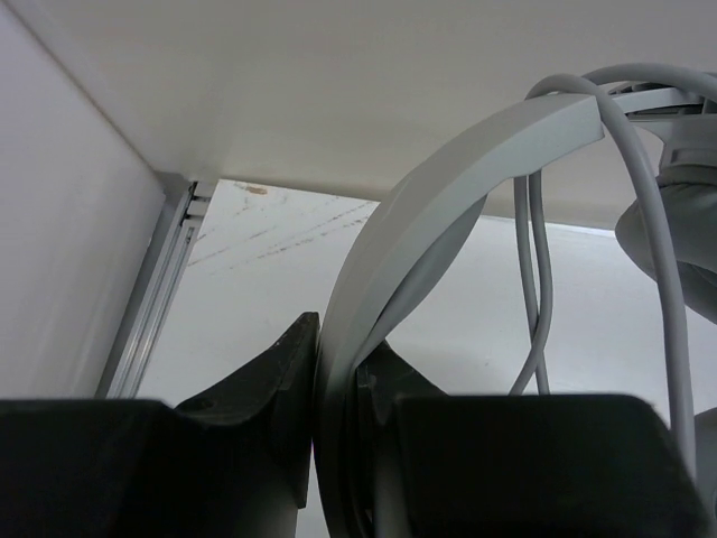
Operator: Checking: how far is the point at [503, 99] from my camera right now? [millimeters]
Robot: 368
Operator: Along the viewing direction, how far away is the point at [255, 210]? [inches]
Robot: 22.0
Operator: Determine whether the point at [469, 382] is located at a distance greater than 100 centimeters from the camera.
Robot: No.
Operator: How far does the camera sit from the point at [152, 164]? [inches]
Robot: 23.5
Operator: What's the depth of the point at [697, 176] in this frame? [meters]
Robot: 0.119
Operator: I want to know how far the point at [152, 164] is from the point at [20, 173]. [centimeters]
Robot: 18.7
